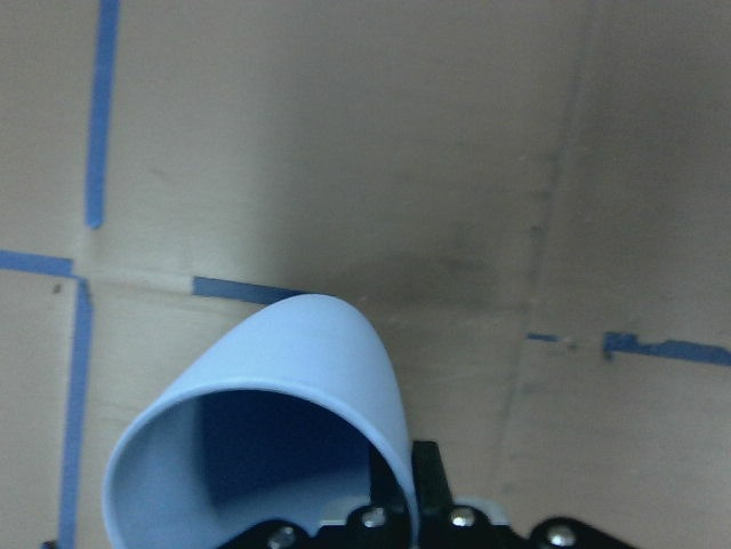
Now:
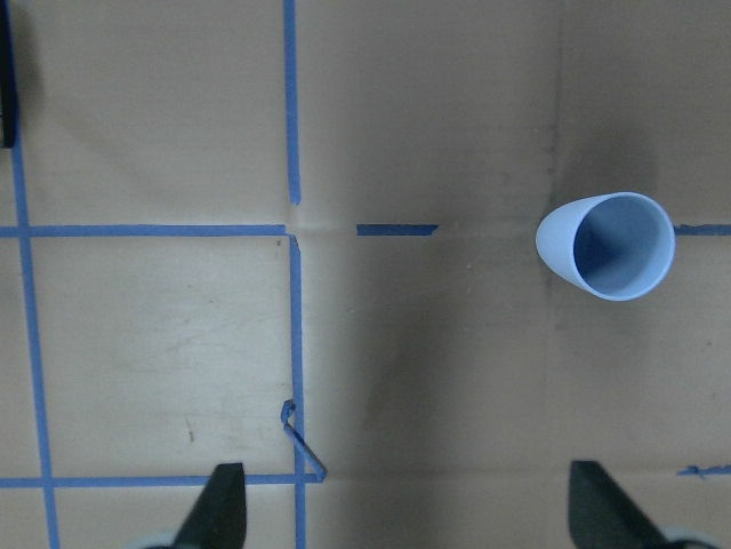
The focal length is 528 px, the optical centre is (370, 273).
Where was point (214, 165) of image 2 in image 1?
out of view
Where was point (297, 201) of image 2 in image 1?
[96, 224]
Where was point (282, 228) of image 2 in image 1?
[67, 264]
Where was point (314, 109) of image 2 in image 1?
[137, 67]
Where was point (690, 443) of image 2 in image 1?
out of view
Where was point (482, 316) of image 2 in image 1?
hidden
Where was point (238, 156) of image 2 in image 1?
out of view
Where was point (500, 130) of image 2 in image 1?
[459, 150]
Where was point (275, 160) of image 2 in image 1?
[62, 148]
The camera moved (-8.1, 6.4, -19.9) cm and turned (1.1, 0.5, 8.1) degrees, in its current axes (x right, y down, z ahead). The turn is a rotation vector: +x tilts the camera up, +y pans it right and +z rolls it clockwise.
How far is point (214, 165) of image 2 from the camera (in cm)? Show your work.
In image 1: out of view, so can't triangulate
Depth ≈ 46.3 cm
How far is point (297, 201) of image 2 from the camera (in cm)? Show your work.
In image 1: (96, 224)
Lens distortion: small
With the camera's turn undone = (96, 224) rotated by (-1.1, -0.5, -8.1) degrees = (87, 274)
Parallax in x = 87 − 297 = -210 px
Pixels from centre = 87 − 370 = -283 px
Depth = (focal length × move right − pixels from centre × move ahead) ÷ parallax = (528 × (-8.1) − (-283) × (-19.9)) ÷ (-210) = (-4276.8 − 5631.7) ÷ (-210) = -9908.5 ÷ (-210) = 47.2 cm
